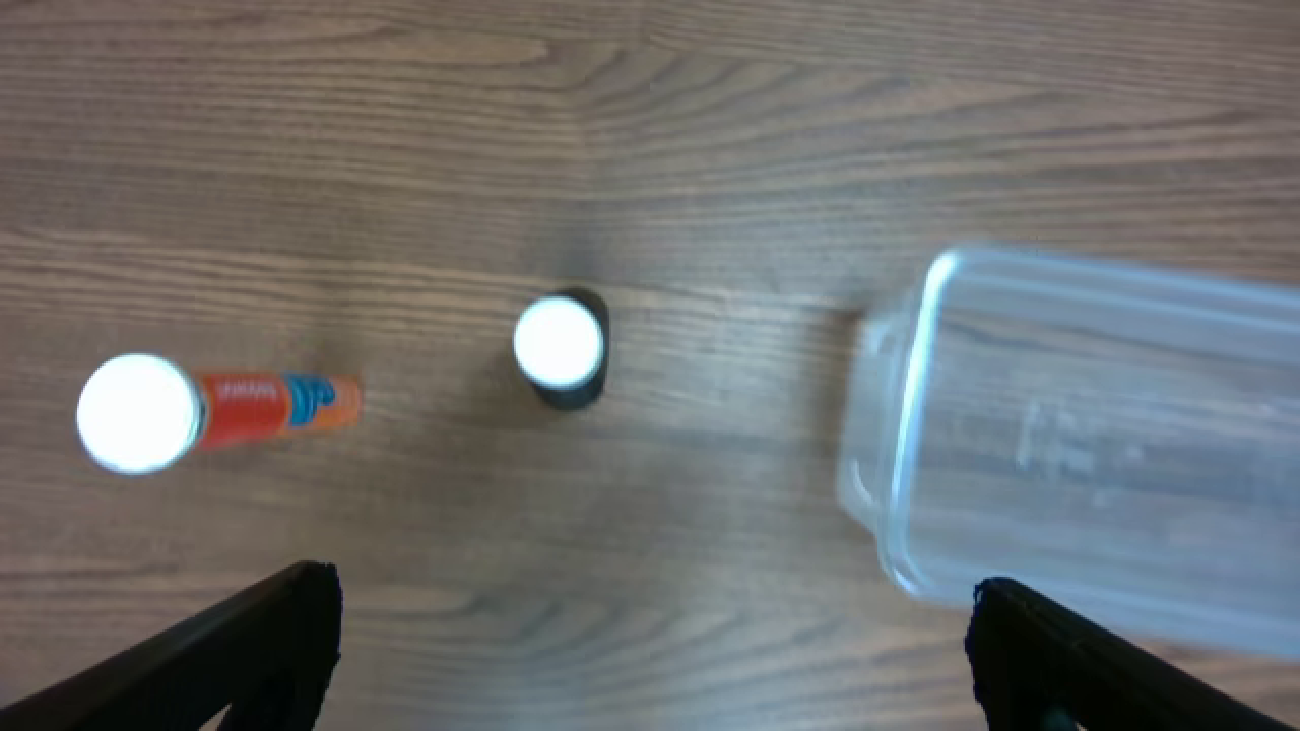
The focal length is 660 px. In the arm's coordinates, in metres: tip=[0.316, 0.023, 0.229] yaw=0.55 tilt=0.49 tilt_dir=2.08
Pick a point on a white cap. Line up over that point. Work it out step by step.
White cap: pixel (143, 405)
Going straight down, the gripper lands at: (639, 451)
Gap right in the image ≈ -0.150 m
Gap up in the image ≈ 0.024 m
Image right, in the arm's axes = (cos(yaw), sin(yaw)) = (cos(0.55), sin(0.55)) = (0.853, 0.523)
Image up, in the arm's axes = (-sin(yaw), cos(yaw)) = (-0.523, 0.853)
Move = gap right * image right + gap up * image up = -0.150 * (0.853, 0.523) + 0.024 * (-0.523, 0.853) = (-0.141, -0.058) m
Goal = tip + move = (0.316, 0.023) + (-0.141, -0.058) = (0.175, -0.035) m
Distance to move = sqrt((-0.141)^2 + (-0.058)^2) = 0.152 m
Lined up before the move (within 0.02 m)? 0.152 >= 0.02, so no
